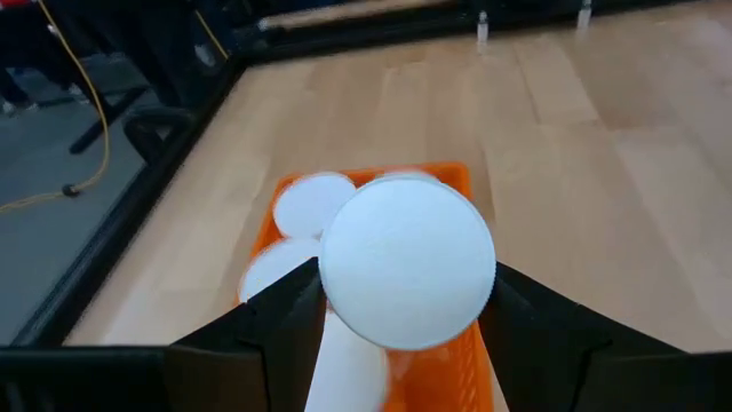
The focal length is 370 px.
(1) does the surface at x=62, y=171 sit closer to the lens than the tilted white-capped orange bottle seen at x=407, y=262 does
Write 1 for yes and 0 for no.
Solution: 0
(2) Looking at this photo, would you say the surface at x=55, y=322 is nearer to the camera than the surface at x=9, y=140? Write 1 for yes and 0 for no.
Solution: 1
(3) Compare the surface at x=71, y=234 with the surface at x=16, y=307: which one is closer to the camera?
Solution: The surface at x=16, y=307
(4) More than 0.6 ft between the camera and the surface at x=498, y=361? Write 1 for yes and 0 for no.
Solution: 0
(5) Can you measure the surface at x=62, y=171 to the tilted white-capped orange bottle seen at x=407, y=262?
Solution: Approximately 8.8 ft
